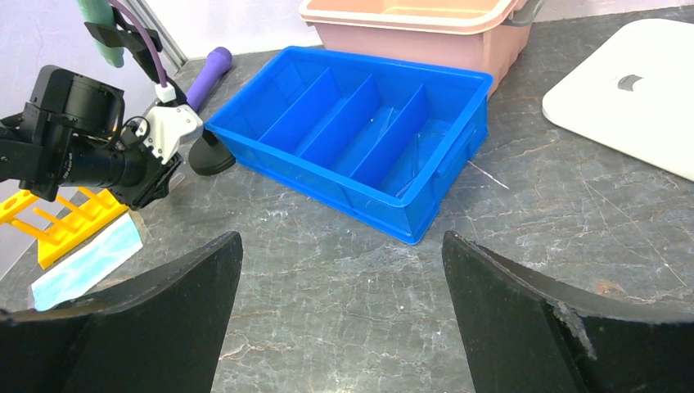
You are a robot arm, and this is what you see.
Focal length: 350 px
**Question:** Please work out how wide the blue divided tray near 355,126 is.
**Answer:** Around 20.5 centimeters across.

**Question:** How far back from the lens is the yellow holed tube rack near 90,216?
**Answer:** Approximately 58.0 centimeters.

**Question:** In the actual world, the yellow holed tube rack near 90,216 is how far from the blue divided tray near 355,126?
**Answer:** Roughly 46.2 centimeters in a straight line.

